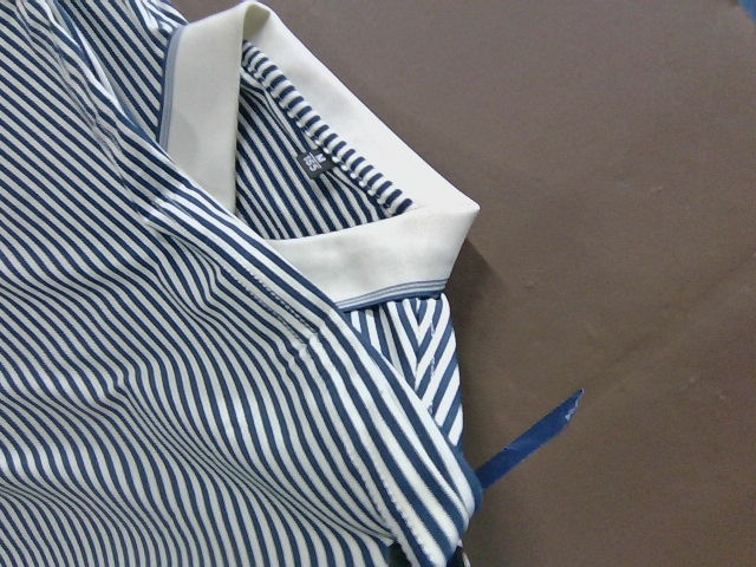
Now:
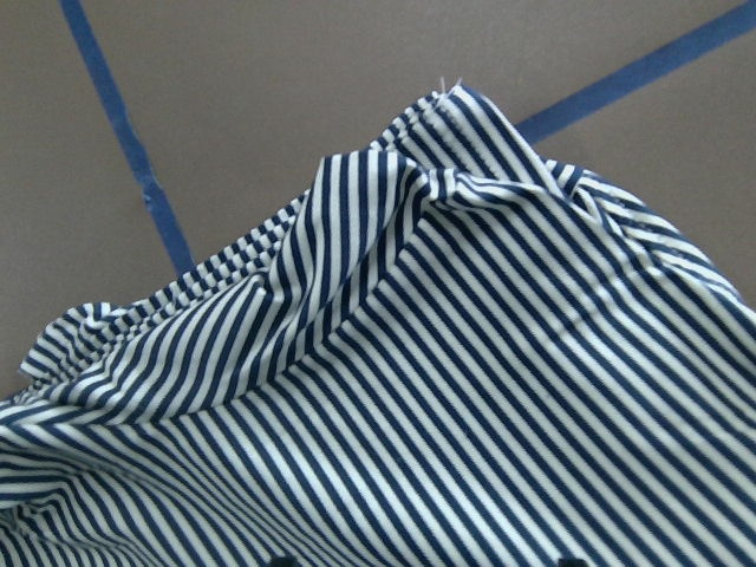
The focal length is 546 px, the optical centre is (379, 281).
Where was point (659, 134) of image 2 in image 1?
out of view
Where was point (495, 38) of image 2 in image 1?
out of view
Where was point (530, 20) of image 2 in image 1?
out of view
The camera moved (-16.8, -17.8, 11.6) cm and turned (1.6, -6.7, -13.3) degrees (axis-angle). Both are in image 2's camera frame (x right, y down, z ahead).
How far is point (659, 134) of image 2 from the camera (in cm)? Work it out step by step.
Match in image 1: out of view, so can't triangulate
Depth by eye: about 19.7 cm
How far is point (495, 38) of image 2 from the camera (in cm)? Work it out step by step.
Match in image 1: out of view, so can't triangulate
Depth by eye: about 21.2 cm
